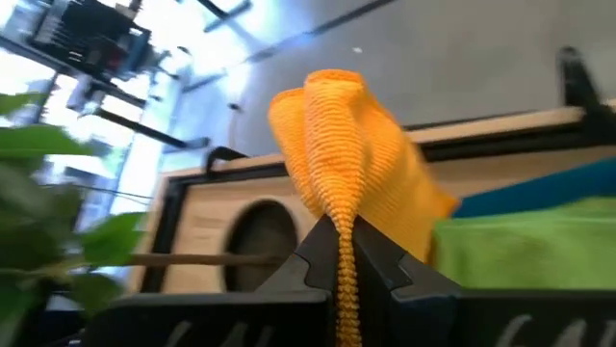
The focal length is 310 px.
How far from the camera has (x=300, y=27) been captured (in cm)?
205.2

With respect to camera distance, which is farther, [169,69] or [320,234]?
[169,69]

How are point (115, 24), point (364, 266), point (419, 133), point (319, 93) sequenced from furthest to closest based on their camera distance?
point (115, 24), point (419, 133), point (319, 93), point (364, 266)

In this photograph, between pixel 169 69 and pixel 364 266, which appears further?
pixel 169 69

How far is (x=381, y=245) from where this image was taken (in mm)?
79

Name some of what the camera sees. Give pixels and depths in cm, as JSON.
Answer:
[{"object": "orange towel", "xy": [339, 228], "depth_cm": 9.1}]

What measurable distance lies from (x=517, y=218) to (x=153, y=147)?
2788 mm

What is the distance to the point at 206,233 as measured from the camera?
61.5cm

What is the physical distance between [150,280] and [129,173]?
7.045ft

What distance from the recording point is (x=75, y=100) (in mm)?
2212

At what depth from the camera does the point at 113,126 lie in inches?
96.69

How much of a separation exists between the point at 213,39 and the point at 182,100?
2.044 ft

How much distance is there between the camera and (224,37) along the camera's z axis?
8.833 ft

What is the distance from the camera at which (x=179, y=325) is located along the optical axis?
3.5 cm

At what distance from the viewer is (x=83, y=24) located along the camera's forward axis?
6.907 feet

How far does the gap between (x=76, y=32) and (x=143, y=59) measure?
467mm

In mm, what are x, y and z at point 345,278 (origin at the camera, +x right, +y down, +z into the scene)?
(9, 27, 82)

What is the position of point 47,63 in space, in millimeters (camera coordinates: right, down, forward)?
(-1839, -778, 2151)
